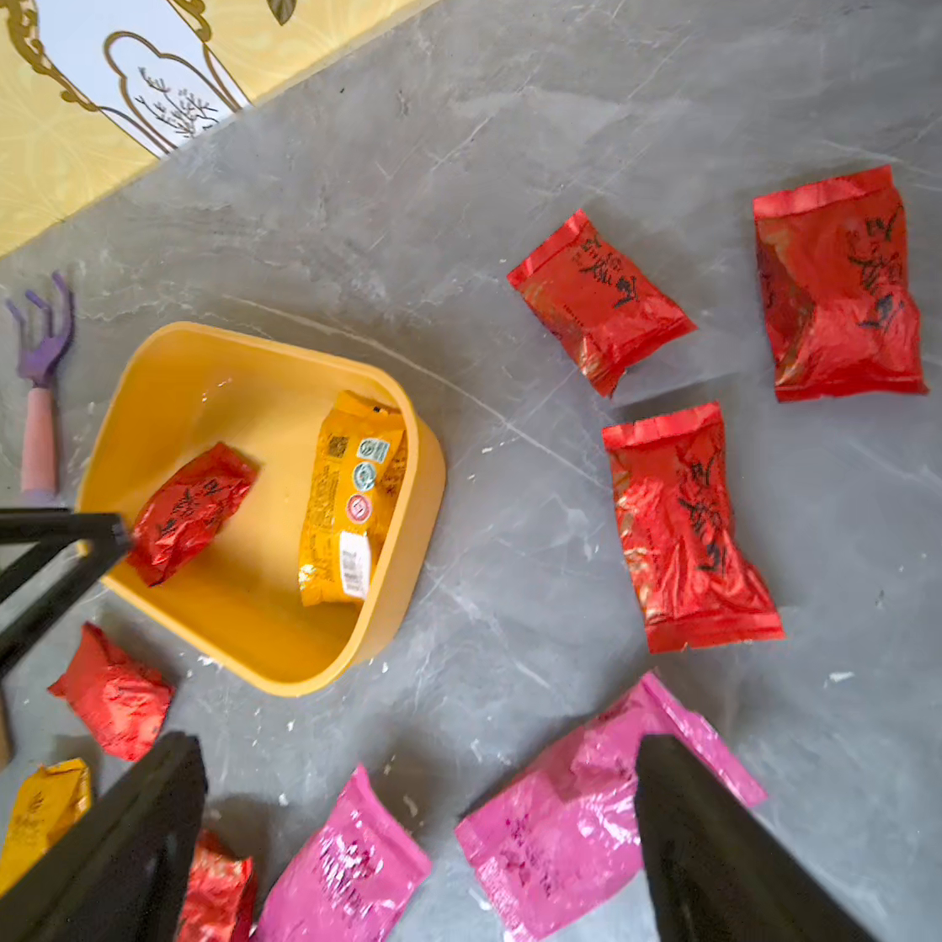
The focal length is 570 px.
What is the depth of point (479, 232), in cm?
37.3
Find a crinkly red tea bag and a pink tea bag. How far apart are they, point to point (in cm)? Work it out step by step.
Crinkly red tea bag: pixel (831, 228), depth ~ 25.5 cm
Pink tea bag: pixel (550, 845), depth ~ 24.4 cm
Gap in the image plane ~ 28.2 cm
Depth gap = 25.5 - 24.4 = 1.1 cm
Straight-line distance = sqrt(gap in the image plane**2 + depth gap**2) = sqrt(28.2**2 + 1.1**2) = 28.2 cm
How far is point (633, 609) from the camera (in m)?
0.282
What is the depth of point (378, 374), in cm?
30.1
